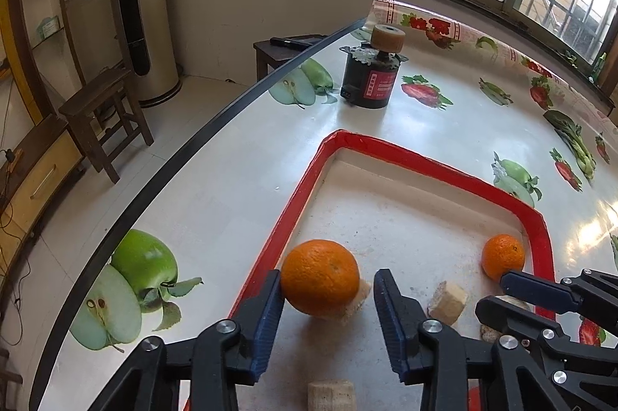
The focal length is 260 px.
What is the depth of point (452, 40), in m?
0.416
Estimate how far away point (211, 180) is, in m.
0.175
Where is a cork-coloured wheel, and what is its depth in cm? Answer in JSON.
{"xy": [388, 39], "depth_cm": 21.5}
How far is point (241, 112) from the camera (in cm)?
20.7
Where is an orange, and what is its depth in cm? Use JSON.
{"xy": [319, 278], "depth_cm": 10.4}
